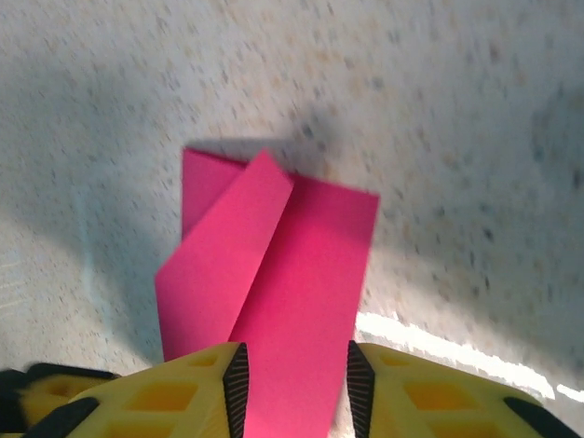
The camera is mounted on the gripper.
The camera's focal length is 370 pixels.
What depth does the camera see the spot at (x=308, y=251) at? A rough figure will do.
About 13cm.
Based on this photo, what's the distance between the spot at (x=135, y=300) and the spot at (x=86, y=255)? A rough figure will do.
About 6cm.
Between the spot at (x=538, y=92) and the spot at (x=141, y=262), which is further from where the shot was taken?
The spot at (x=141, y=262).
How much farther than the spot at (x=332, y=123) is the spot at (x=135, y=300) from the camera? A rough figure will do.
About 10cm.
Range to the spot at (x=97, y=215)? A rough figure will do.
About 23cm.
From the camera, how far is the spot at (x=86, y=255)? A rough figure will do.
About 25cm.
What distance separates the spot at (x=308, y=251) from the spot at (x=538, y=92)? A rough figure will do.
About 8cm.
